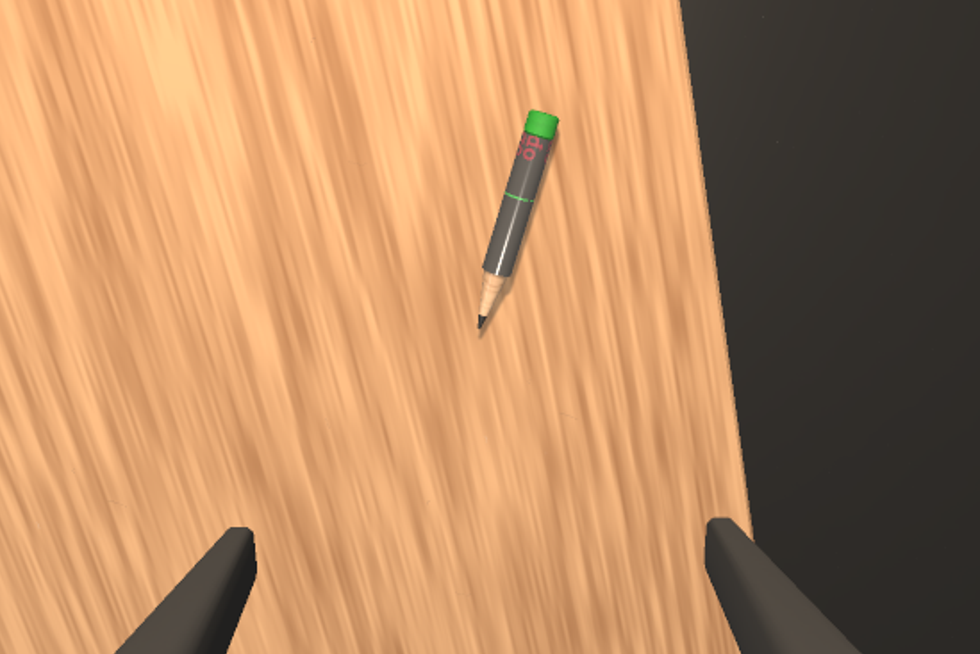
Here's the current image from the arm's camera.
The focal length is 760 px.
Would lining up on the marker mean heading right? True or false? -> true
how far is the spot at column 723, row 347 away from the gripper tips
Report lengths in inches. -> 9.9 inches
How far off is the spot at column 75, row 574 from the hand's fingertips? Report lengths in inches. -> 13.5 inches
